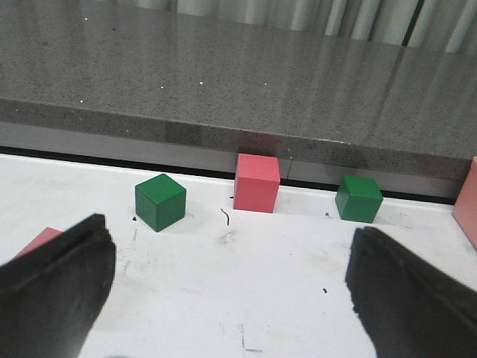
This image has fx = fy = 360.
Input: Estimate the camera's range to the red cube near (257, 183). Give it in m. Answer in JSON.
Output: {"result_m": 0.505}
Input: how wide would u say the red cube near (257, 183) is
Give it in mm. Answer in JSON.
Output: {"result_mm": 61}
